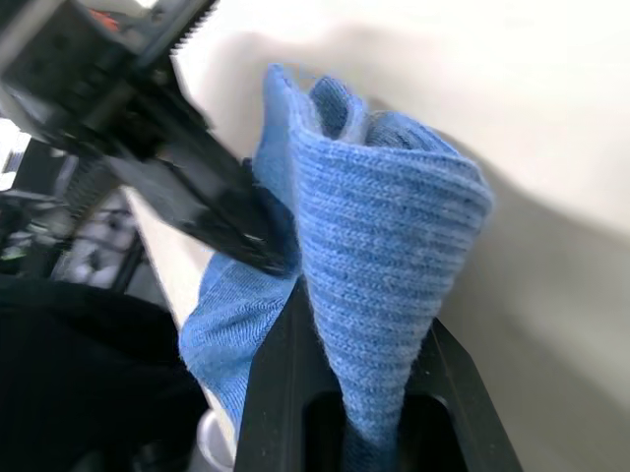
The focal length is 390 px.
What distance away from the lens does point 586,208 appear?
8.4cm

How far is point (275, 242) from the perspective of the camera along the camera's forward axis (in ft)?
0.390

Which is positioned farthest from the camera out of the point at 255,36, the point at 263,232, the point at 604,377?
the point at 255,36

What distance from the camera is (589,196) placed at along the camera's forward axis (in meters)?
0.084

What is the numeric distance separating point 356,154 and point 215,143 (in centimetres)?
8.7

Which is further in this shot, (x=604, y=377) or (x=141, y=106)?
(x=141, y=106)

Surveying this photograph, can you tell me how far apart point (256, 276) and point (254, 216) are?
19 millimetres

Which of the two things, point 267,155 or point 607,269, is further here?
point 267,155

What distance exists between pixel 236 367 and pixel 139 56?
0.099 metres

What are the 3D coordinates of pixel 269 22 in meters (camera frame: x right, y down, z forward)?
(-0.023, -0.109, 0.197)

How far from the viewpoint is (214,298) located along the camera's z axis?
12.1cm

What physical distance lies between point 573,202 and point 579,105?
2.4 centimetres

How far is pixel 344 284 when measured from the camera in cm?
5.7

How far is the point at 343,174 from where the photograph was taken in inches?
2.17

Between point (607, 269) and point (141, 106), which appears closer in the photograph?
point (607, 269)

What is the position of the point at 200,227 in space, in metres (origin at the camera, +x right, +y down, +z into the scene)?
(-0.036, -0.002, 0.121)

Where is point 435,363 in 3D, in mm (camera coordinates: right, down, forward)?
(19, 21, 62)

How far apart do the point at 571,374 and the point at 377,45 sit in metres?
0.119

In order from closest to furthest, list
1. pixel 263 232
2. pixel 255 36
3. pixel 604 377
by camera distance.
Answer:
pixel 604 377
pixel 263 232
pixel 255 36

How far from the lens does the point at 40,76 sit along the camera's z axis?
0.365ft

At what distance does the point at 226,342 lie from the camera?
11.4 cm

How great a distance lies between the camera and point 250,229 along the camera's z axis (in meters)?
0.117

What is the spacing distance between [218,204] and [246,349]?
44 mm
